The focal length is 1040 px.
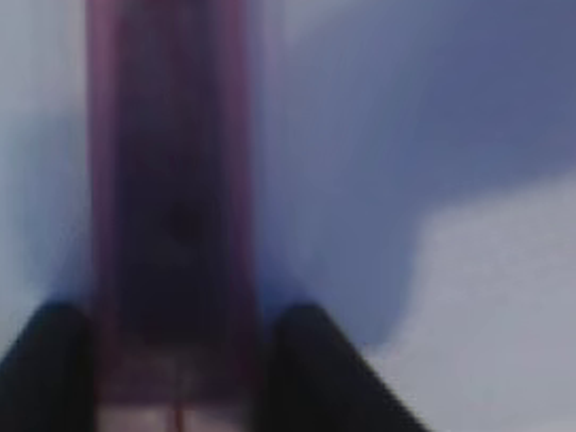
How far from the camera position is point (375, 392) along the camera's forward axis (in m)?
0.100

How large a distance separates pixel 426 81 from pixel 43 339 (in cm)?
4.7

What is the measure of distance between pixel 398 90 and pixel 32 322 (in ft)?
0.150

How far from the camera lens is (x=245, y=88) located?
0.339 feet

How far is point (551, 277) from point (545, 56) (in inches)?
1.04

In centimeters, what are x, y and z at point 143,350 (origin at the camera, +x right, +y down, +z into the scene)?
(-1.6, 1.4, 11.3)

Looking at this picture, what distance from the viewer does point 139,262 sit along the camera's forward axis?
0.357ft

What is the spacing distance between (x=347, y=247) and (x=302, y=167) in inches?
0.44

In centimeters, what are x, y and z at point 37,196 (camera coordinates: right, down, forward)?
(-2.7, -0.2, 11.1)

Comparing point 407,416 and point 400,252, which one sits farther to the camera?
point 400,252

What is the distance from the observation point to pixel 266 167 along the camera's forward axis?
11.1 cm

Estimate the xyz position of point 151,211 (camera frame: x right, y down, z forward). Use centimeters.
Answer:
(-1.4, 0.0, 10.6)

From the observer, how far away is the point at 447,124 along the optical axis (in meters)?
0.110

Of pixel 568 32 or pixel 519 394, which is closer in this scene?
pixel 568 32

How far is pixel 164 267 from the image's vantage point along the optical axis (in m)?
0.109

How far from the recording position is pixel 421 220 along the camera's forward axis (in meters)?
0.116

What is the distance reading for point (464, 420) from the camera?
0.130 metres

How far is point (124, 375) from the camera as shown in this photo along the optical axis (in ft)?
0.376

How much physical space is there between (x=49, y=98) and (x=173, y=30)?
0.016 meters

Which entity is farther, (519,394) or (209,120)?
(519,394)
